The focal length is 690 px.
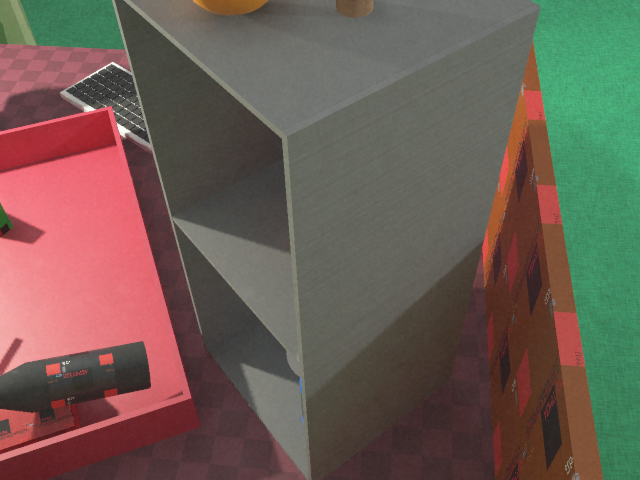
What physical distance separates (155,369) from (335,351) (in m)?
0.382

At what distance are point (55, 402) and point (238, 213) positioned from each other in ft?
1.045

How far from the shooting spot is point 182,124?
2.225 feet

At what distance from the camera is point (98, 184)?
3.849 feet

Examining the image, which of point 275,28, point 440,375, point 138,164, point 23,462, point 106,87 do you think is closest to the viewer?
point 275,28

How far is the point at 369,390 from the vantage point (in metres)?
0.754

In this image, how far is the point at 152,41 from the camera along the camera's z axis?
0.601 metres

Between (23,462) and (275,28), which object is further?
(23,462)

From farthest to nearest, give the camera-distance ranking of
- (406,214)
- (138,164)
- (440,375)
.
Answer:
(138,164) > (440,375) > (406,214)

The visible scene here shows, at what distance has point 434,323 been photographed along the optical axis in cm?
75.6

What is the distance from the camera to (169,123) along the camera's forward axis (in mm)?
667

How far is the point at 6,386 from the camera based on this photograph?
796mm

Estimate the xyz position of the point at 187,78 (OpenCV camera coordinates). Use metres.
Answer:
(-0.124, -0.151, 0.648)

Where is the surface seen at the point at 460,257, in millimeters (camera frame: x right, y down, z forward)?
(141, 18, 692)

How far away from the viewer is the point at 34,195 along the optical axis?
1158 millimetres

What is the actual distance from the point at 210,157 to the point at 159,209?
434 millimetres

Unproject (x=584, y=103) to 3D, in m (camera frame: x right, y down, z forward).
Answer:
(0.990, -0.511, 2.587)

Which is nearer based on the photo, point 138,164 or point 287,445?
point 287,445

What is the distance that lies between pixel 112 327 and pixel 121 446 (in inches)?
7.57

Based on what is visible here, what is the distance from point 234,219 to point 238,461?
313 millimetres

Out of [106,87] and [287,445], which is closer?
[287,445]

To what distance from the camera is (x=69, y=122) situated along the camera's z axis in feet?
3.879

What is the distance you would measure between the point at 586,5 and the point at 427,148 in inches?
114.22
